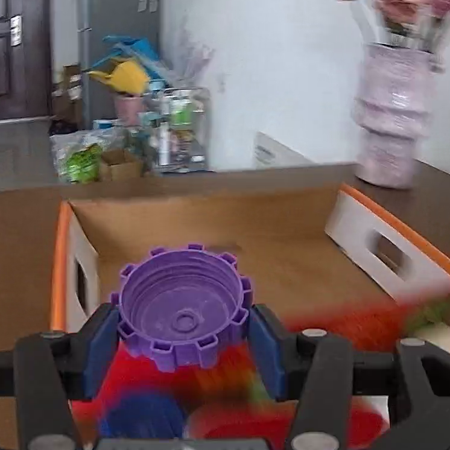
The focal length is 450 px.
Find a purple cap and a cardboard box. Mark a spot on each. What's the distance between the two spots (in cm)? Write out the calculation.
Purple cap: pixel (183, 303), depth ~ 16.1 cm
Cardboard box: pixel (119, 164), depth ~ 245.0 cm
Gap in the image plane ~ 44.0 cm
Depth gap = 245.0 - 16.1 = 228.9 cm
Distance = sqrt(gap in the image plane**2 + depth gap**2) = sqrt(44.0**2 + 228.9**2) = 233.1 cm
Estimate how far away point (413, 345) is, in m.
0.091
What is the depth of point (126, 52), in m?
2.647
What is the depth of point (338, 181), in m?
0.754
